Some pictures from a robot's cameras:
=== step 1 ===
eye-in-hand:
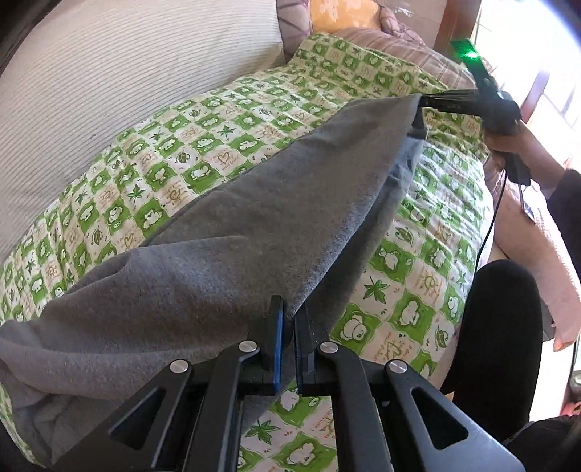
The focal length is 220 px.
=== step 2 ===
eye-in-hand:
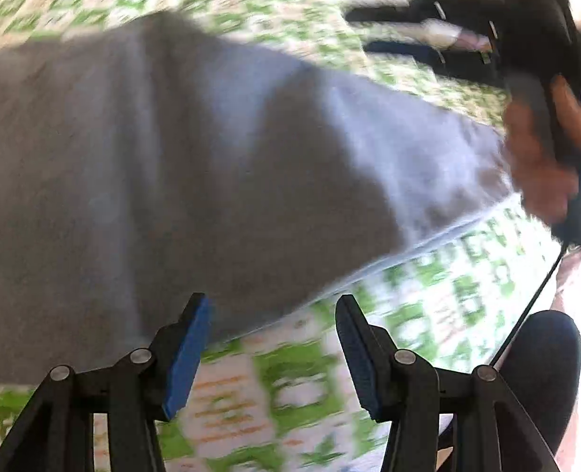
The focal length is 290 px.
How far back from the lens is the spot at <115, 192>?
11.7cm
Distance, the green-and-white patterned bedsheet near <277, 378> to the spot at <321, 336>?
3.2cm
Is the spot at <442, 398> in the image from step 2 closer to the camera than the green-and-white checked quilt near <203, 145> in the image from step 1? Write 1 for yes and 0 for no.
1
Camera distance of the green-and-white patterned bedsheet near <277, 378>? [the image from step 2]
13.3cm
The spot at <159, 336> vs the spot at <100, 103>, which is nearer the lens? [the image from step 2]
the spot at <159, 336>
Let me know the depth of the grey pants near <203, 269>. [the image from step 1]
16.0cm
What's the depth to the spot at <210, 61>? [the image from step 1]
36.2cm
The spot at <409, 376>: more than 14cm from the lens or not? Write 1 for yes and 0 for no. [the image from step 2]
0
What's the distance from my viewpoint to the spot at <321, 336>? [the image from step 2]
14.7cm
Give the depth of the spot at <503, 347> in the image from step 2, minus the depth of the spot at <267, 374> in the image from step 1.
13.8cm
